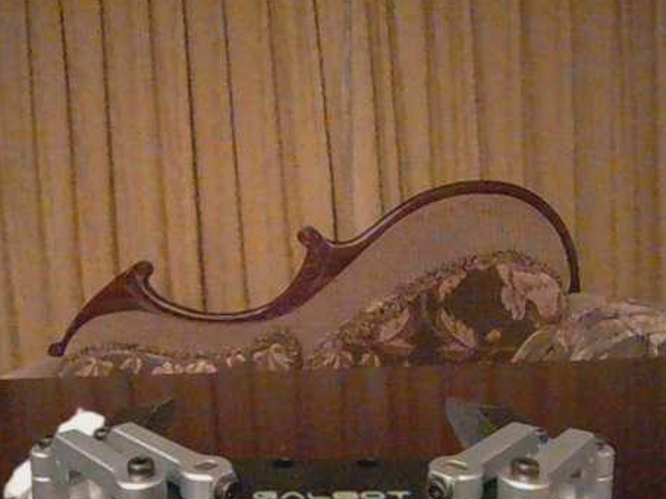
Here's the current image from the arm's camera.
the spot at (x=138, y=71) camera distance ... 7.7 feet
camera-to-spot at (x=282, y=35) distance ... 7.6 feet
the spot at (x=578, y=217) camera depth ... 7.7 feet
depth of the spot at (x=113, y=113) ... 7.7 feet
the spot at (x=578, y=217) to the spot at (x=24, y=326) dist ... 7.8 feet
